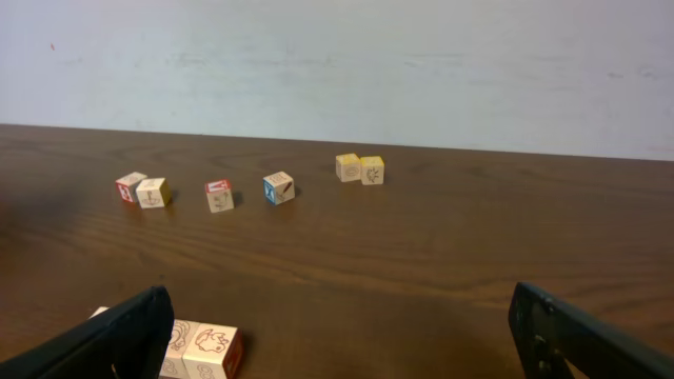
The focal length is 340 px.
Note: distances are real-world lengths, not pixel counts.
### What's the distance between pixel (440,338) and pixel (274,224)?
I get 8.7 inches.

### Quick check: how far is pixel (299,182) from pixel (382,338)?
They're about 10.6 inches apart.

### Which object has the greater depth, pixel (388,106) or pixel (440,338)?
The farther one is pixel (388,106).

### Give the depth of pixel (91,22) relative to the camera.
Pixel (91,22) sits about 23.8 inches away.

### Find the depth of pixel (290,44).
Pixel (290,44) sits about 21.4 inches away.

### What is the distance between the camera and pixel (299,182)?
19.4 inches, roughly.

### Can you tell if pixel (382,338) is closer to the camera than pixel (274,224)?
yes

